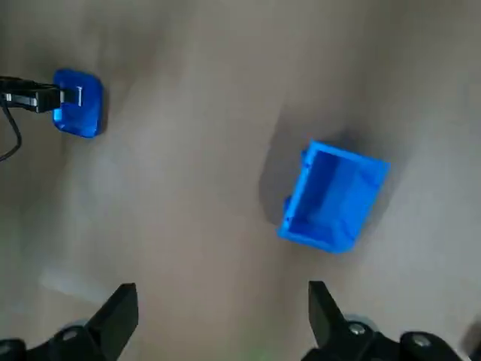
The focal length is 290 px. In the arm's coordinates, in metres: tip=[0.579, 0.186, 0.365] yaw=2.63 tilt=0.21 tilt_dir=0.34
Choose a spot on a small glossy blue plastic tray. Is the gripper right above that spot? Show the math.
Small glossy blue plastic tray: pixel (340, 182)
Going straight down, the gripper lands at: (266, 156)
Offset right in the image ≈ 0.124 m
Offset up in the image ≈ -0.041 m
Image right, in the arm's axes = (cos(yaw), sin(yaw)) = (cos(2.63), sin(2.63)) = (-0.872, 0.490)
Image up, in the arm's axes = (-sin(yaw), cos(yaw)) = (-0.490, -0.872)
Move = offset right × image right + offset up × image up = 0.124 × (-0.872, 0.490) + (-0.041) × (-0.490, -0.872) = (-0.088, 0.097) m
New position = tip + move = (0.579, 0.186) + (-0.088, 0.097) = (0.491, 0.283) m
Distance to move = √((-0.088)² + 0.097²) = 0.131 m
Lined up (within 0.02 m)? 0.131 ≥ 0.02, so no
